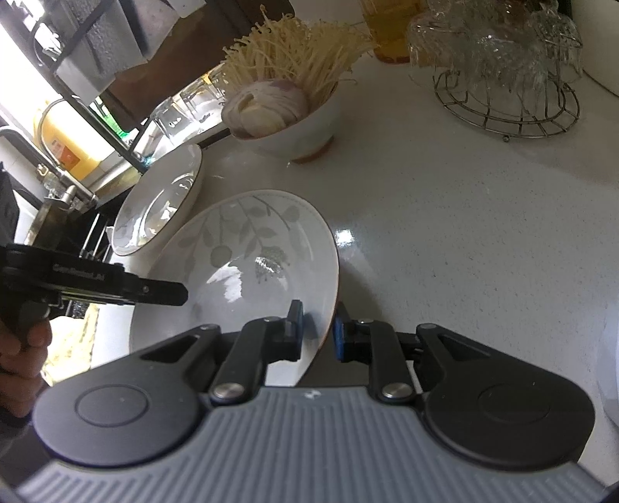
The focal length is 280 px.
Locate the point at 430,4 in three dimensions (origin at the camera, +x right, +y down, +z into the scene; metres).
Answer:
(0.098, -0.197, 0.167)

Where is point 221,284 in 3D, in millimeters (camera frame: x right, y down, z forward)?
(-70, 36, 208)

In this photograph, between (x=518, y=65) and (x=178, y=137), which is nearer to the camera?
(x=518, y=65)

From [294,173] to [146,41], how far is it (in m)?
0.288

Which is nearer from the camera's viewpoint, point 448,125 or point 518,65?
point 518,65

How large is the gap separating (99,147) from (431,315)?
3.000 ft

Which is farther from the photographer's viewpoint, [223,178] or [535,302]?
[223,178]

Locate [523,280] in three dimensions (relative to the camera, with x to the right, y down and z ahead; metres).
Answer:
(0.134, 0.028, 0.147)

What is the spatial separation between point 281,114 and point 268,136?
0.023m

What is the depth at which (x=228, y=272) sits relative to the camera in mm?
210

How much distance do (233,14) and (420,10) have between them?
0.835 ft

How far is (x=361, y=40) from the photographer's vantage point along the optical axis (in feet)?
0.726

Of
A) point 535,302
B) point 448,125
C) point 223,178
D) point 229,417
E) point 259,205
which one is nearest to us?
point 229,417

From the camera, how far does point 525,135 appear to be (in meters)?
0.193

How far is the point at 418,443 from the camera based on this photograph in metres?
0.038

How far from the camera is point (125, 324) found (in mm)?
282

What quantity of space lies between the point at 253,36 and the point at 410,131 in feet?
0.635

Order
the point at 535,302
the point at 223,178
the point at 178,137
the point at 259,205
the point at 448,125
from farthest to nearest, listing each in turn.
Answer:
the point at 178,137, the point at 223,178, the point at 448,125, the point at 259,205, the point at 535,302

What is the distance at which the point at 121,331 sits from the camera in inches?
10.89

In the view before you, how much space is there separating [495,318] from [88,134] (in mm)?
960

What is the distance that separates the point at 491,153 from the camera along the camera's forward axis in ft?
0.669

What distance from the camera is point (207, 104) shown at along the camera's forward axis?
1.389ft

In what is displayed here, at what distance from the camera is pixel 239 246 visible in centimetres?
20.9
